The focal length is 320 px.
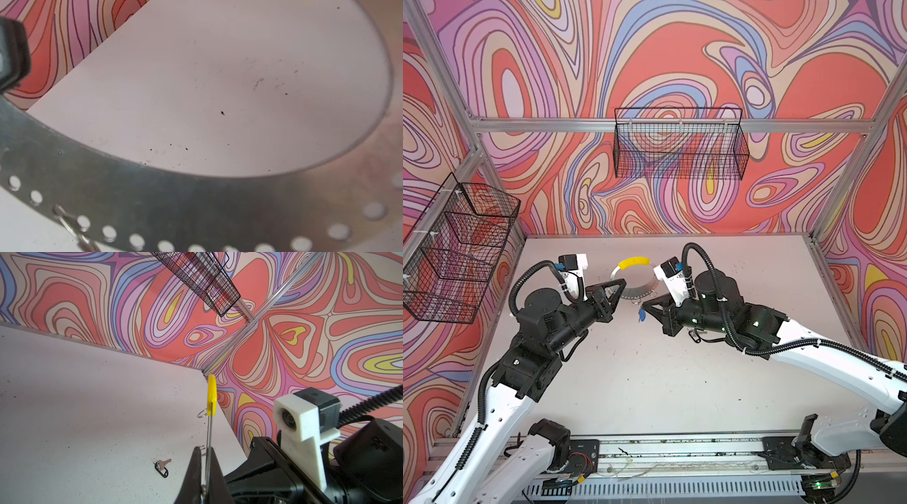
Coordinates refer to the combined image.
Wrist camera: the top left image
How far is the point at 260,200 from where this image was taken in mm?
86

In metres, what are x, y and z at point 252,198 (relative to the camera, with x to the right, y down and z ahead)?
(0.011, 0.016, 0.086)

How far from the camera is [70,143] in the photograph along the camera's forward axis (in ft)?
0.27

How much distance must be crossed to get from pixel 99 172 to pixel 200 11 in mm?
593

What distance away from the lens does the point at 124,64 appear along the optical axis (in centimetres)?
58.7

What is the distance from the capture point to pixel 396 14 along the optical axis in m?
0.08

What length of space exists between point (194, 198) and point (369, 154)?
0.121ft

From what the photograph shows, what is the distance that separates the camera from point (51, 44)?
597mm

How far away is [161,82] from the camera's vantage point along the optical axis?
1.794 feet

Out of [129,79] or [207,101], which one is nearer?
[207,101]

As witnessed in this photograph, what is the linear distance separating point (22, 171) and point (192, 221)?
50mm

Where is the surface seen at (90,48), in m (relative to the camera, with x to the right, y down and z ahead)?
(-0.244, -0.163, 0.679)

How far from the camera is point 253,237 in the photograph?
8.8cm

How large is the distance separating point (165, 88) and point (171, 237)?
0.46 metres

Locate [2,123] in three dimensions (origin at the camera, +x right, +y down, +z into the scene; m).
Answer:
(-0.057, -0.001, 0.080)

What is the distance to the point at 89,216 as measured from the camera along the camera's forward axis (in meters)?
0.09

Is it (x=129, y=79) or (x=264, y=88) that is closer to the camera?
(x=264, y=88)

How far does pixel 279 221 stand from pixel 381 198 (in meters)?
0.02

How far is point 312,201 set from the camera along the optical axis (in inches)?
3.37

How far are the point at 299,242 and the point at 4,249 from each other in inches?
18.05
